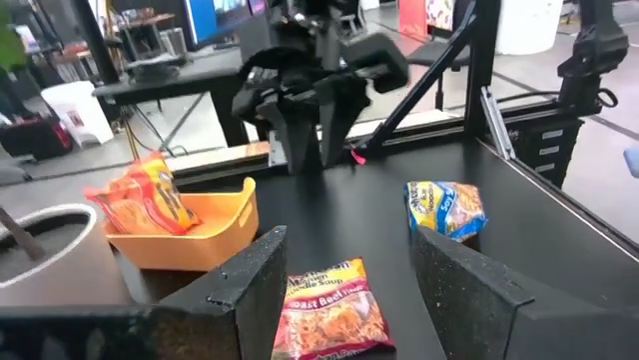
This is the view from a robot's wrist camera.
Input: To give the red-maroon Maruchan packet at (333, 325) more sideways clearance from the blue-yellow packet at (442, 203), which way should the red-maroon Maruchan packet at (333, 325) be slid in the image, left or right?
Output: left
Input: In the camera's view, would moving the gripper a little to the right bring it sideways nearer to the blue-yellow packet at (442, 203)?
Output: yes
